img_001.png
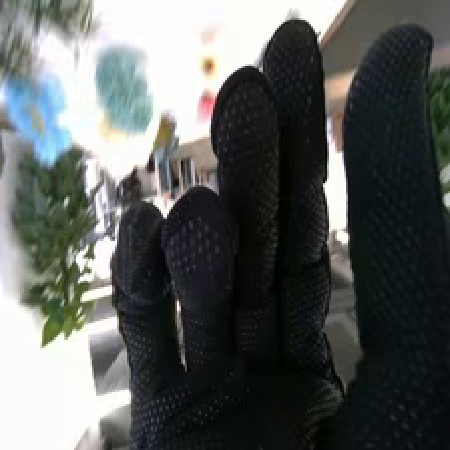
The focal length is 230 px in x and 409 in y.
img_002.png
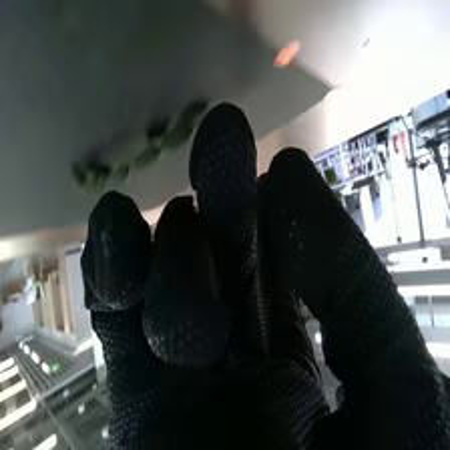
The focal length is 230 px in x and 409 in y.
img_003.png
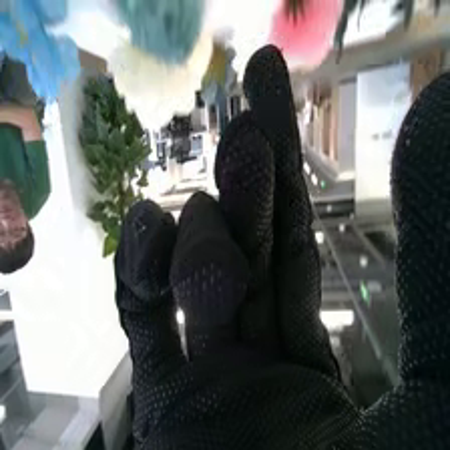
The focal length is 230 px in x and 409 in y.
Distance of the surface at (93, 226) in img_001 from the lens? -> 316 centimetres
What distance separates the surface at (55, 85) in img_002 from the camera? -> 9 centimetres
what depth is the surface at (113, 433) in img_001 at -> 406 centimetres
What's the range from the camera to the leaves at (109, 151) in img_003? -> 295 centimetres
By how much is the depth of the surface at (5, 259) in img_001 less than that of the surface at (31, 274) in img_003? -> 45 centimetres
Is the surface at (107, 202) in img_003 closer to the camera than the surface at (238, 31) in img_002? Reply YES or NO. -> NO
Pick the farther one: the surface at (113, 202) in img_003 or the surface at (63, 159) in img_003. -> The surface at (113, 202) in img_003
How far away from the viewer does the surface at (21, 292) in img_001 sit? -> 266 centimetres
